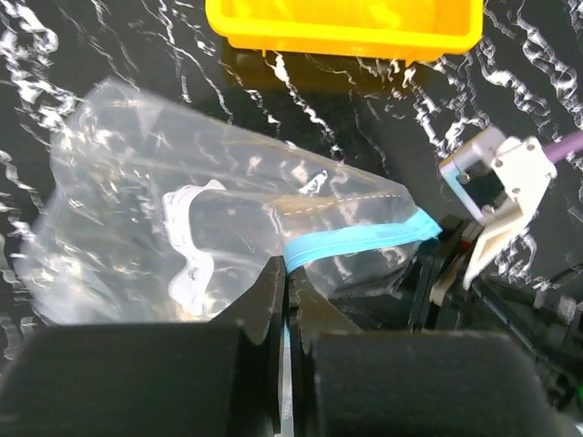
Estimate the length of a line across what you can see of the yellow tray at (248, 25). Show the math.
True span ≈ 23.9 cm
Edges: (215, 31), (481, 31)
Span in the image = 481 - 215 = 266 px
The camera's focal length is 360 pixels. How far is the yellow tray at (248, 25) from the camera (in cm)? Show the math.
Depth = focal length · true span / span in the image = 360 · 23.9 / 266 = 32.3 cm
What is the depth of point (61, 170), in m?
0.35
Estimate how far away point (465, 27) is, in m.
0.33
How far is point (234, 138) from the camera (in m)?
0.35
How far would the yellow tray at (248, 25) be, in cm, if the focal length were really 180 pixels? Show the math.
Depth = focal length · true span / span in the image = 180 · 23.9 / 266 = 16.2 cm
